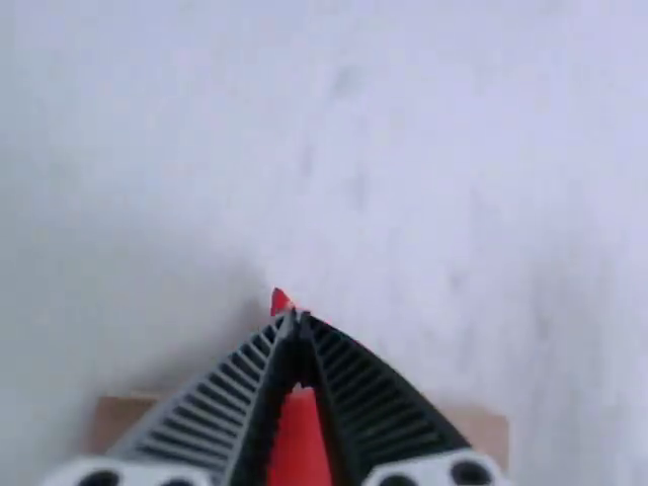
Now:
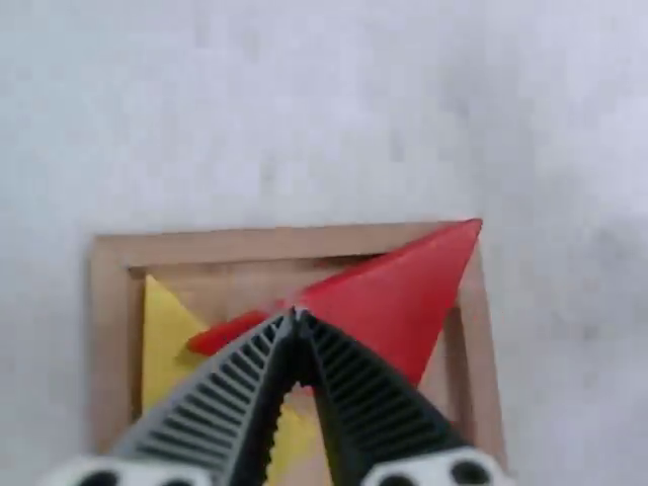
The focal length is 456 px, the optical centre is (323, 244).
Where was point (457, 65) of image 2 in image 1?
[545, 276]
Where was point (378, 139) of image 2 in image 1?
[449, 336]
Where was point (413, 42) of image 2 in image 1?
[510, 241]
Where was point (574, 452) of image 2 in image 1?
out of view
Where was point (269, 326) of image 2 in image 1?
on the gripper
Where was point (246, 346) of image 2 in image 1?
on the gripper
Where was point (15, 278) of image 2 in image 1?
[26, 407]
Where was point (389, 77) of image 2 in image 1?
[477, 272]
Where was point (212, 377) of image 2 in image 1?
on the gripper
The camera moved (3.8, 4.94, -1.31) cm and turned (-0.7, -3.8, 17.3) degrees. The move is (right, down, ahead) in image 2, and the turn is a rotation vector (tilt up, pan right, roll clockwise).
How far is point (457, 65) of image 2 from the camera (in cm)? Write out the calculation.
Same point in image 1: (545, 276)
Lens distortion: small
Without the rotation = (545, 276) rotated by (0.7, 3.8, -17.3) degrees = (582, 197)
Shift in y = 197 - 65 = 132 px
Pixels from centre = 197 - 244 = -47 px
Depth = (focal length · move down - pixels from centre · move ahead) / shift = (456 · 4.94 - (-47) · (-1.31)) / 132 = (2252.64 - 61.57) / 132 = 2191.07 / 132 = 16.6 cm
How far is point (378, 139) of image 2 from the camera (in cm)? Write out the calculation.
Same point in image 1: (449, 336)
Lens distortion: small
Without the rotation = (449, 336) rotated by (0.7, 3.8, -17.3) degrees = (503, 285)
Shift in y = 285 - 139 = 146 px
Pixels from centre = 285 - 244 = 41 px
Depth = (focal length · move down - pixels from centre · move ahead) / shift = (456 · 4.94 - 41 · (-1.31)) / 146 = (2252.64 - (-53.71)) / 146 = 2306.35 / 146 = 15.8 cm
